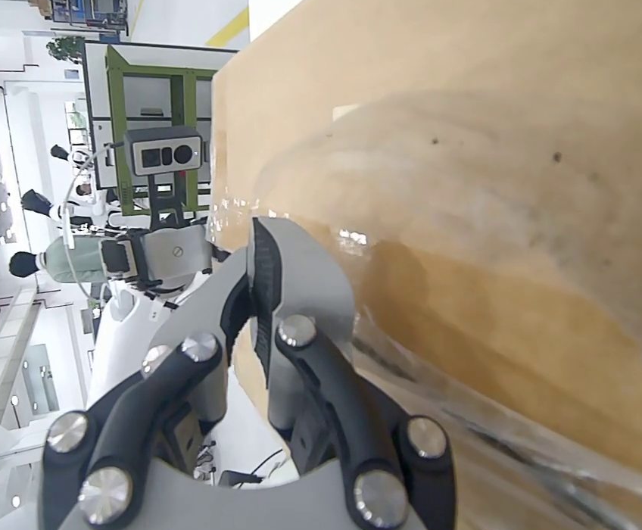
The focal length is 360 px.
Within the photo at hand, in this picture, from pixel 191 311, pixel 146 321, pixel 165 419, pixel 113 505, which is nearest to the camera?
pixel 113 505

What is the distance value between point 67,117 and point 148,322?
6915 mm

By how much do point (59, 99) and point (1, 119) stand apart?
1.061 metres

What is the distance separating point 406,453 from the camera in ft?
0.226

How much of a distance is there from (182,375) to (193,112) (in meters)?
1.791

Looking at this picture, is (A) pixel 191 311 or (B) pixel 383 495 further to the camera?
(A) pixel 191 311

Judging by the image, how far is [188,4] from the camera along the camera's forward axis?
2.713 m

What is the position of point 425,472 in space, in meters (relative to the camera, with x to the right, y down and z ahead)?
(0.018, 0.036, 0.066)

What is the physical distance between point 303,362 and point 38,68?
7.573 meters

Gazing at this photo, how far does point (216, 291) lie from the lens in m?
0.103

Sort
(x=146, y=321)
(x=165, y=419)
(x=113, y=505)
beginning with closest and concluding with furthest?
(x=113, y=505), (x=165, y=419), (x=146, y=321)

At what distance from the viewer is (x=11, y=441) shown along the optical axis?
189.66 inches

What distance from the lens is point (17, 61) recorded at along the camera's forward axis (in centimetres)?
487.5

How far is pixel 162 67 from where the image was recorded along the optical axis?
1.460 m

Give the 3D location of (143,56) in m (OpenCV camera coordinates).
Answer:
(-0.845, -0.999, 1.537)

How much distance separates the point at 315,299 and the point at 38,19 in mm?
7077

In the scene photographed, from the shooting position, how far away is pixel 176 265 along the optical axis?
0.888 ft

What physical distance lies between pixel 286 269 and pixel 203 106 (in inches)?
74.61

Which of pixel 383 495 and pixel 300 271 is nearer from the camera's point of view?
pixel 383 495

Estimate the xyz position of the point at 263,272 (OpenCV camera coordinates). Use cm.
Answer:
(-1.8, 0.3, 10.6)

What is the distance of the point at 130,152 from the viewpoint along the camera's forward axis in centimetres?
27.2

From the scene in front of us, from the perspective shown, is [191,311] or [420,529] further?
[191,311]

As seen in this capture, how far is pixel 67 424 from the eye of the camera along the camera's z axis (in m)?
0.062
